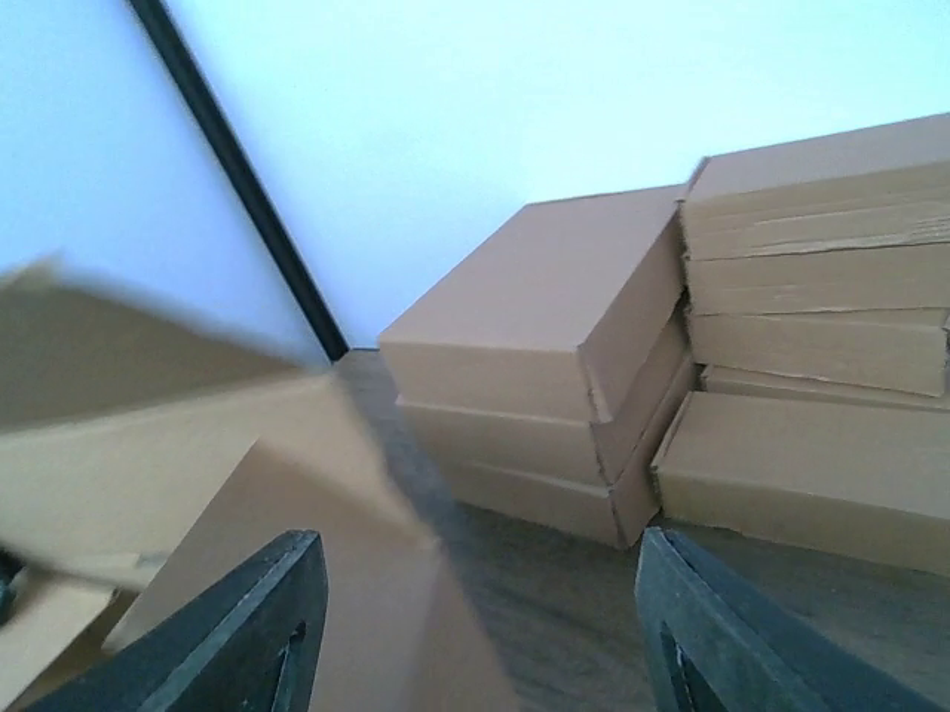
Input: Estimate how far the box @ x=734, y=381 sits to the left or right of the gripper tips.
Output: Right 21.2 cm
Input: how far till the fingertips are even with the doubled cardboard @ x=879, y=349
Output: 30.3 cm
Input: Along the gripper's pointing direction, how far is the fingertip plane from the box @ x=734, y=381?
Output: 35.9 cm
